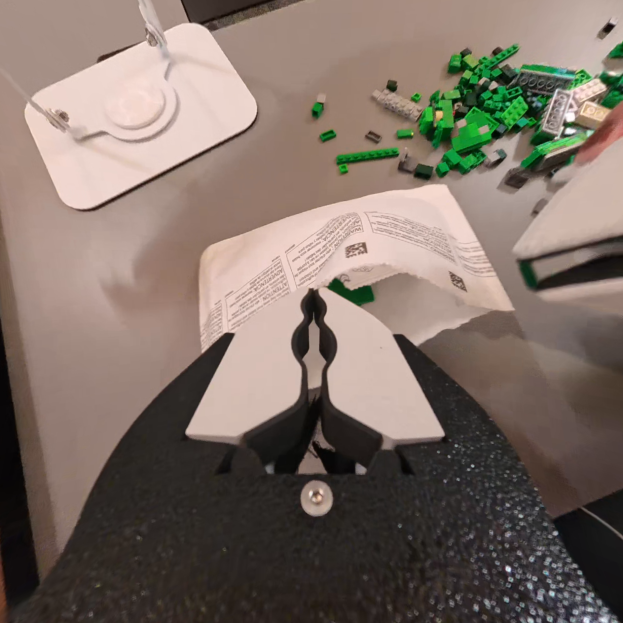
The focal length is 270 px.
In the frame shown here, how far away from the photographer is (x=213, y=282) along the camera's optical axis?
25.2 centimetres

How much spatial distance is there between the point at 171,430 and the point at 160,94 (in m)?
0.367

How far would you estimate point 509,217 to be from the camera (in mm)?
260

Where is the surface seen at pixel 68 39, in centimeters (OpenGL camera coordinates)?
(-29.1, 32.5, -32.5)

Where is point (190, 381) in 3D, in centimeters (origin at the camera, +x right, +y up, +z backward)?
(-3.6, -2.0, -8.0)

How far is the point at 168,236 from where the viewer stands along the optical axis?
0.888 ft

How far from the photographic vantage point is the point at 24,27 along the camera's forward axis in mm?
331

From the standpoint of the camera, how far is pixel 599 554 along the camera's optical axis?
201 mm

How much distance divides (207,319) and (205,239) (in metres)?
0.082

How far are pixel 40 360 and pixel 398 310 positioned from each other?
325mm

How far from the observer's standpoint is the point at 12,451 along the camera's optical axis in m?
0.237

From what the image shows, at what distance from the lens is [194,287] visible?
0.259 metres

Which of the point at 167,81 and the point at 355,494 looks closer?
the point at 355,494

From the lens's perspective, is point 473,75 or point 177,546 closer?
point 177,546

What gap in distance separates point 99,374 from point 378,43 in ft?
1.493

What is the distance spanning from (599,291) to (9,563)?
1.331 ft

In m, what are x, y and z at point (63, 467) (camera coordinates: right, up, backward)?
(-0.210, -0.132, -0.232)

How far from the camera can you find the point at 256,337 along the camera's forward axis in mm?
95

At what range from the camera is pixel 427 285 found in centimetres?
22.4

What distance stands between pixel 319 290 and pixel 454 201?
20.4 centimetres

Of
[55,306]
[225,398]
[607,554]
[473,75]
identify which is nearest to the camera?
[225,398]

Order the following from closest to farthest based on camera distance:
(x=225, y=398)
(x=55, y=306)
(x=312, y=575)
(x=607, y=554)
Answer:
1. (x=312, y=575)
2. (x=225, y=398)
3. (x=607, y=554)
4. (x=55, y=306)
